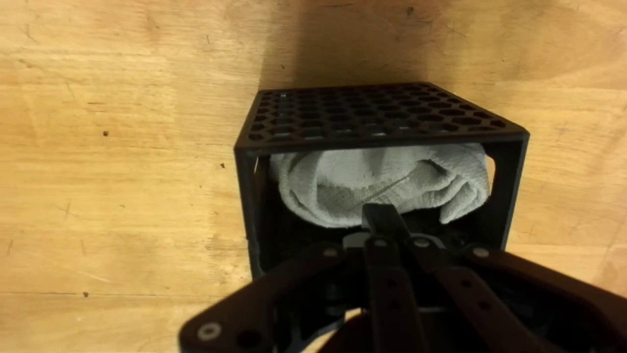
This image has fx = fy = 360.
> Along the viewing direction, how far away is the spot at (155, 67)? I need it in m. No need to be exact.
0.27 metres
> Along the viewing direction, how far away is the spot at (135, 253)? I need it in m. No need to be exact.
0.34 metres
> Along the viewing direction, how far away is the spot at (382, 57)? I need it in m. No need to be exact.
0.28 metres
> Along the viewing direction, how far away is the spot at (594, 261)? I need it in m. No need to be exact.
0.37 metres
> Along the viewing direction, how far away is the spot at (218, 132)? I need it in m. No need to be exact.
0.29 metres
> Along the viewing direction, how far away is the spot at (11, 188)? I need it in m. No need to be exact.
0.30 metres
